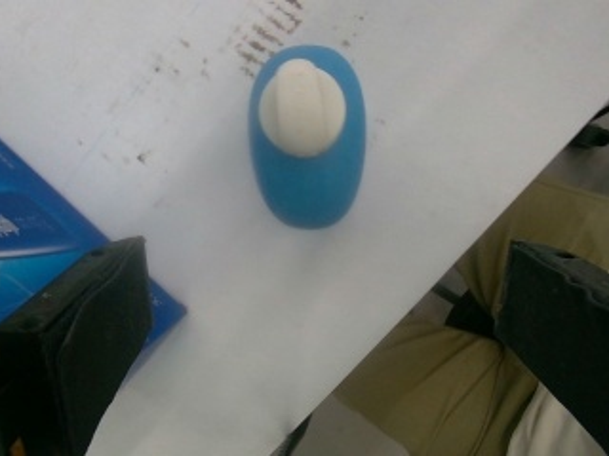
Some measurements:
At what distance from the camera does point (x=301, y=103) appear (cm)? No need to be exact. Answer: 15 centimeters
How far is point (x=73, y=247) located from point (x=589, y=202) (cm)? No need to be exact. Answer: 52 centimeters
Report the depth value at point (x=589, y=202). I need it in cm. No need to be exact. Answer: 47 centimeters
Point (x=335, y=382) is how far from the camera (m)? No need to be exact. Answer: 0.36 meters
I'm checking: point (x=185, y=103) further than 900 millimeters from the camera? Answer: No
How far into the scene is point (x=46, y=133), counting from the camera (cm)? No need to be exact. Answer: 35 centimeters
